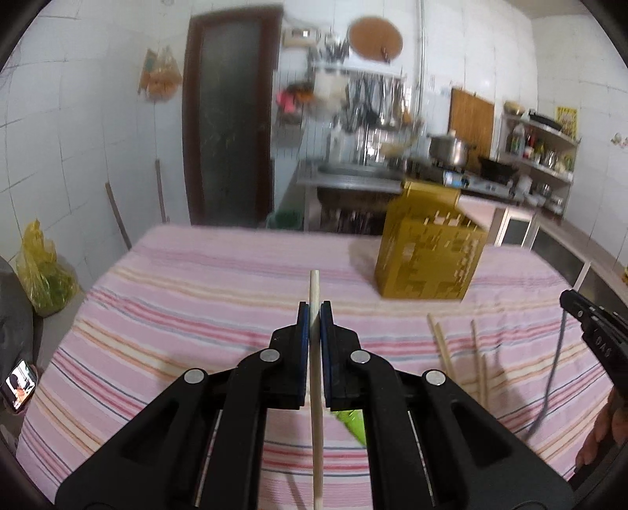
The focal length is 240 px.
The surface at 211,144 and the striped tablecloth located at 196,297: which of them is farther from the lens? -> The surface at 211,144
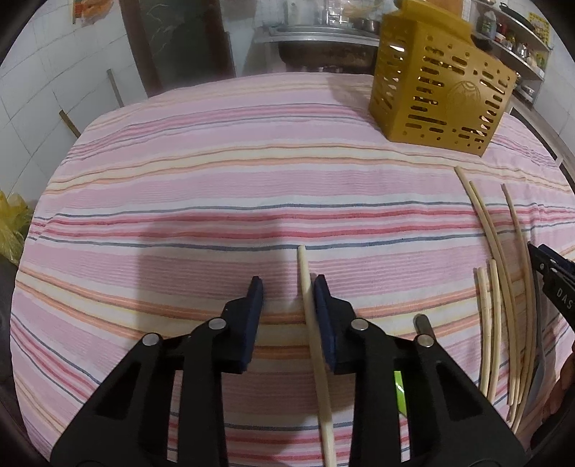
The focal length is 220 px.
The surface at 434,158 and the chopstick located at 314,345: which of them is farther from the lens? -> The surface at 434,158
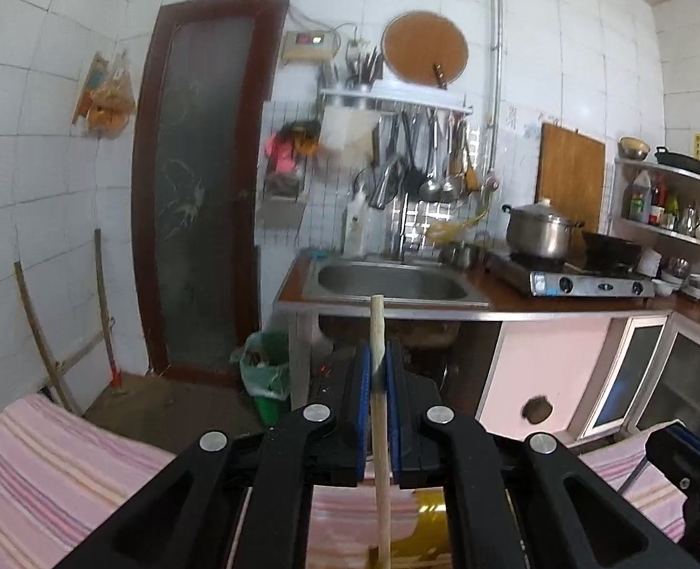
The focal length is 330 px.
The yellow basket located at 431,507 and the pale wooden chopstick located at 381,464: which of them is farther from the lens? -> The yellow basket
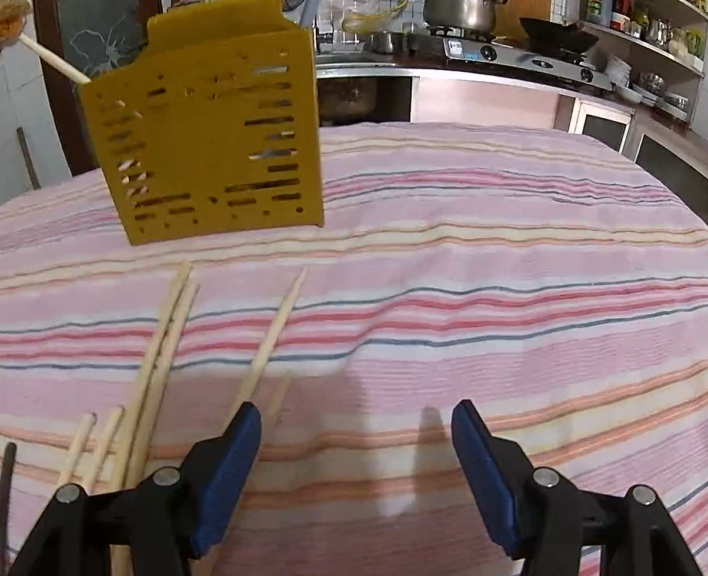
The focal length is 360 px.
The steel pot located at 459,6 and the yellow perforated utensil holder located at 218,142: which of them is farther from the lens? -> The steel pot
